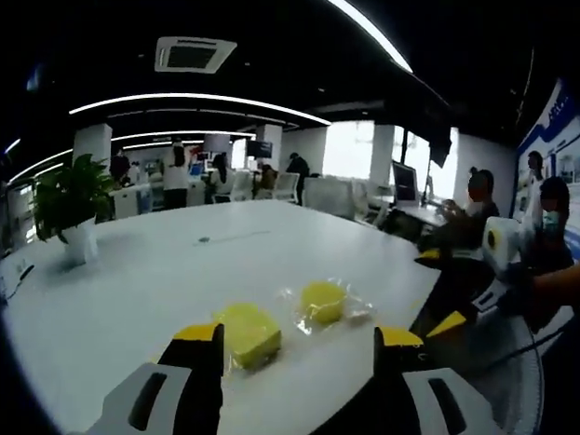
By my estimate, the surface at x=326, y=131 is 5.44 meters from the camera.
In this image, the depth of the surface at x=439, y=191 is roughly 3.34 meters.
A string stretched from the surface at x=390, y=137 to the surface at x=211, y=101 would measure 4.50 meters.
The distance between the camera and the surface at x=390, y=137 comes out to 4.18 meters.
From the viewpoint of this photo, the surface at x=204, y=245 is 0.57 meters away.
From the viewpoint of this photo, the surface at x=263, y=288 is 0.39 meters away.
